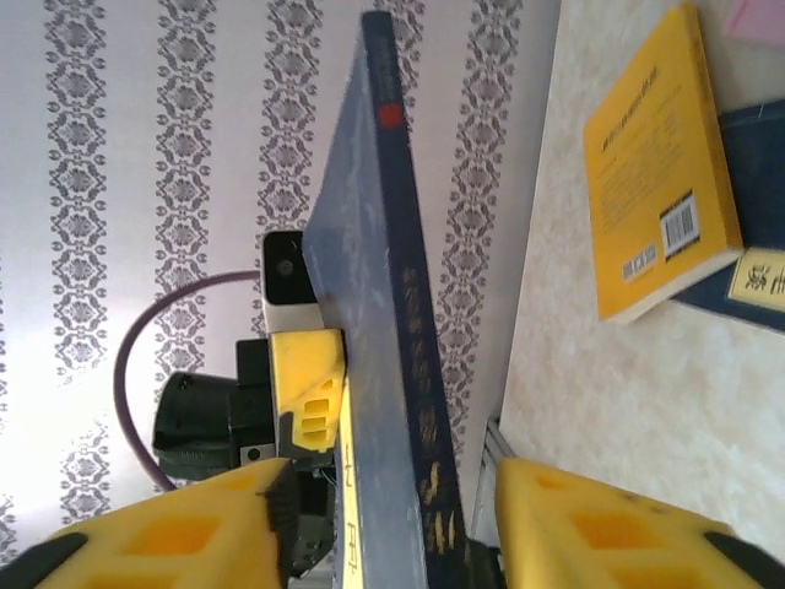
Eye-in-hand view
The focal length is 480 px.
Would the yellow label have to shift to the right or to the left to be centred horizontally in the shot? left
As seen in the frame, should the yellow label be carried up or down to reach the yellow book? up
Does the yellow book appear to the left of the jaws? No.
